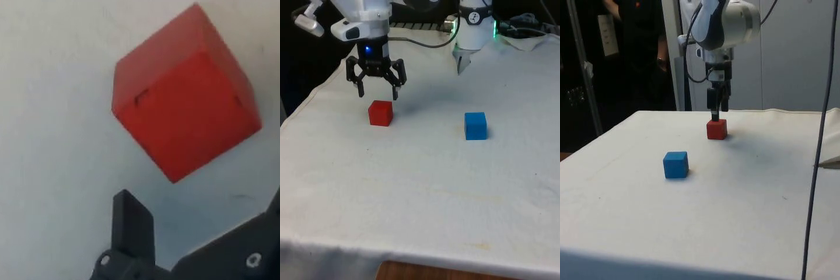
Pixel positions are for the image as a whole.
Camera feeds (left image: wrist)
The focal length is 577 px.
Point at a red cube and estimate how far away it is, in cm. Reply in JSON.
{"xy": [183, 90], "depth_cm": 24.5}
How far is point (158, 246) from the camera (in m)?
0.368
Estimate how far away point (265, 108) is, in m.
0.307
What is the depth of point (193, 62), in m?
0.238
